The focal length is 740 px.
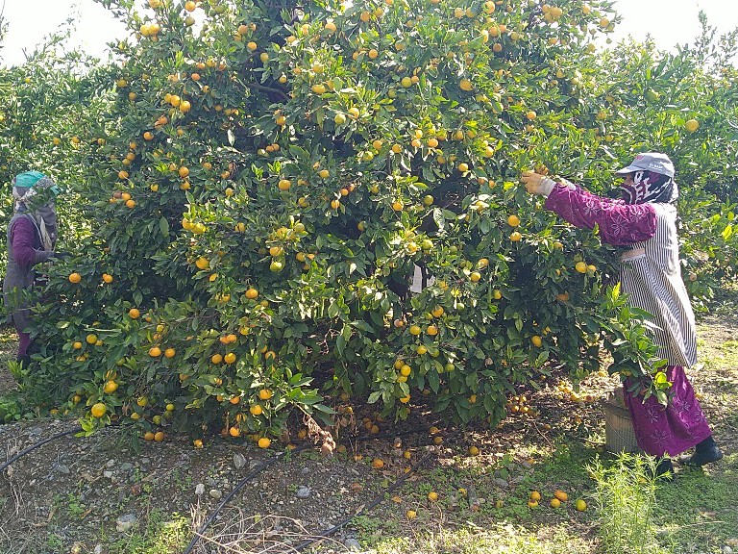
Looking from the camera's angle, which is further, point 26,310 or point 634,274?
point 26,310

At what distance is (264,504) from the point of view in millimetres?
3200

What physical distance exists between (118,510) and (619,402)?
99.4 inches

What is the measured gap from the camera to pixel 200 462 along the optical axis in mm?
3432

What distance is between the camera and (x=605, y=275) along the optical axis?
12.3 feet

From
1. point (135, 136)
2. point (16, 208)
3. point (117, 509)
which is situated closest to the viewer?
point (117, 509)

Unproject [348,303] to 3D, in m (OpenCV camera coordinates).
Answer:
(-0.09, 0.12, 3.33)

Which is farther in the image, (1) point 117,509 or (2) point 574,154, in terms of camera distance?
(2) point 574,154

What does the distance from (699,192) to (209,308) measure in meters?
2.84

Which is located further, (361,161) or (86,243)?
(86,243)

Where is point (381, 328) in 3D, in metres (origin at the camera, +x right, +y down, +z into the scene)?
(0.06, 0.25, 3.51)

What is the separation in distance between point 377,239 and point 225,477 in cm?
127

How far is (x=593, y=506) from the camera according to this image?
11.1 ft

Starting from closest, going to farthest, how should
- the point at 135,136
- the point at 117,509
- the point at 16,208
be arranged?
1. the point at 117,509
2. the point at 135,136
3. the point at 16,208

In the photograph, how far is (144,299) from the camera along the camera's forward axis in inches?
154

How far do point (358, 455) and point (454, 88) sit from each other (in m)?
1.88

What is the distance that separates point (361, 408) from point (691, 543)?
1729 mm

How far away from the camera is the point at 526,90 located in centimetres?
366

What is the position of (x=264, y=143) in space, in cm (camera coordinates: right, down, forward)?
(-54, -69, 380)

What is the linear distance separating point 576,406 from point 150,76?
3152mm

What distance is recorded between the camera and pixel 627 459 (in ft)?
10.7

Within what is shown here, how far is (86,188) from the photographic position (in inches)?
151

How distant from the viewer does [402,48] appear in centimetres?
347
